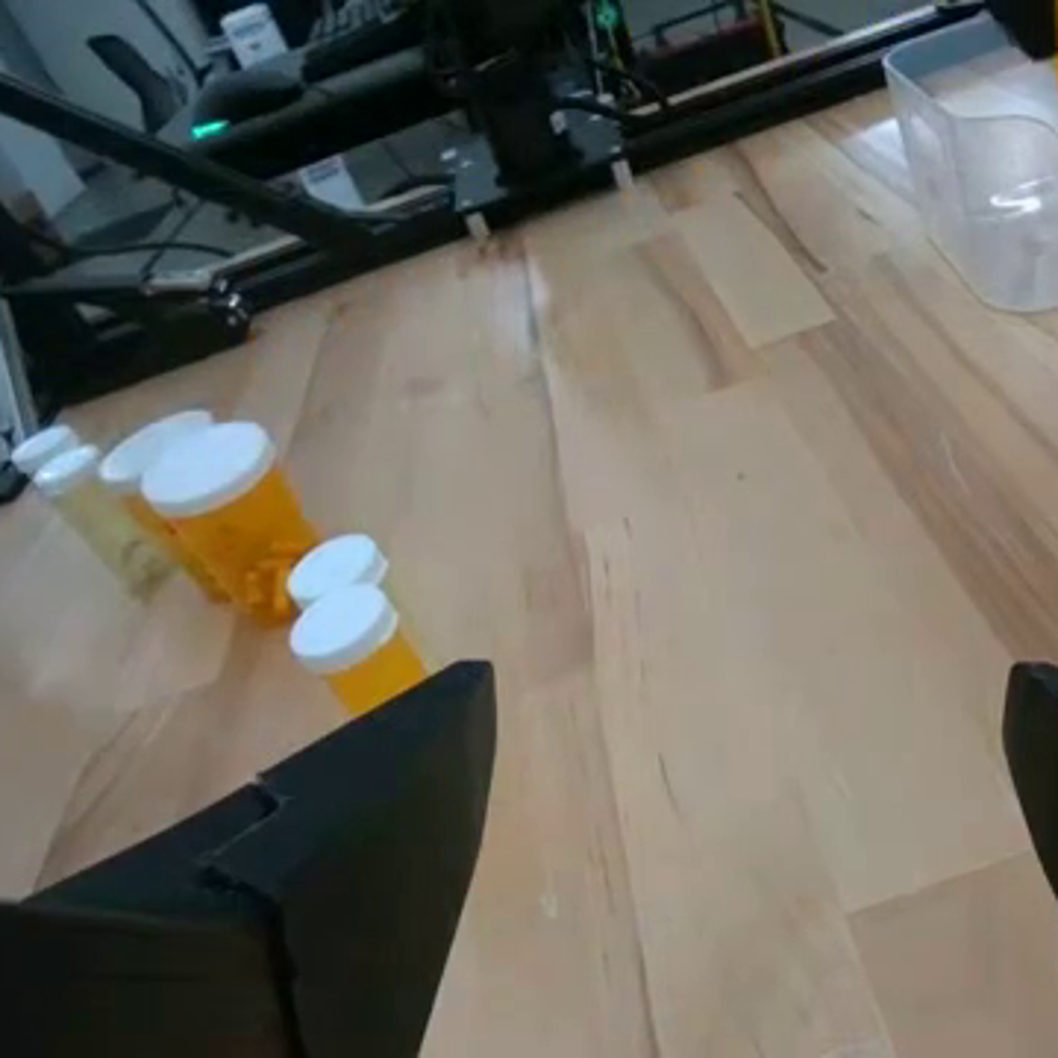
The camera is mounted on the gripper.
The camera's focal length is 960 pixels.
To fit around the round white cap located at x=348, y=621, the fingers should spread 3 cm.
